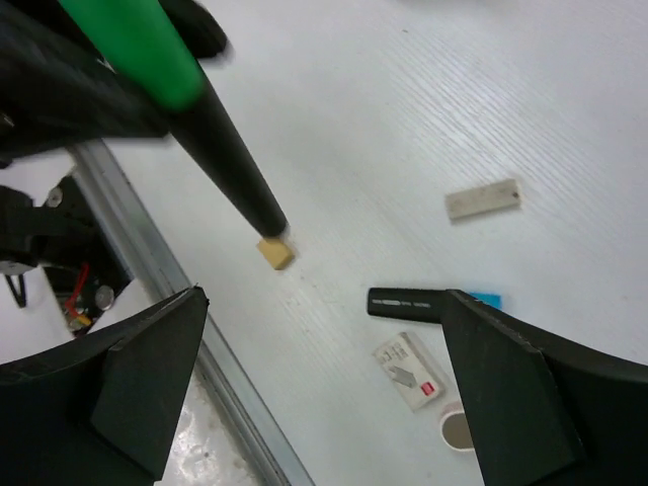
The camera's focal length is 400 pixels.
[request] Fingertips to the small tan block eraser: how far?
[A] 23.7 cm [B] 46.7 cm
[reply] A
